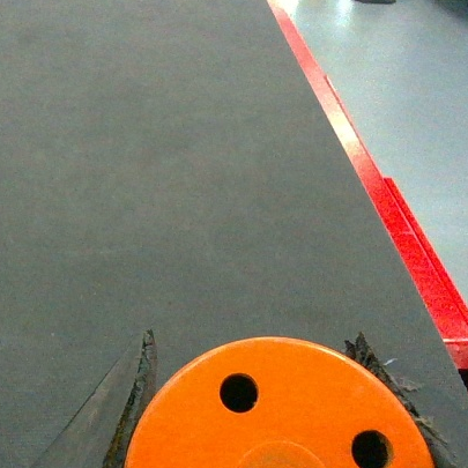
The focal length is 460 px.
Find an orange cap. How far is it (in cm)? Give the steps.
Position in the image: (283, 442)
Edges: (131, 438), (424, 438)
Size in the image = 424 - 131 = 293 px
Physical size ~ 4.4 cm
Distance from the camera = focal length * physical size / size in the image = 460 * 4.4 / 293 = 6.9 cm
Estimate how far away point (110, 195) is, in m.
0.447
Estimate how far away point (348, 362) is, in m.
0.072
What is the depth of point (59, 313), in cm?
34.8
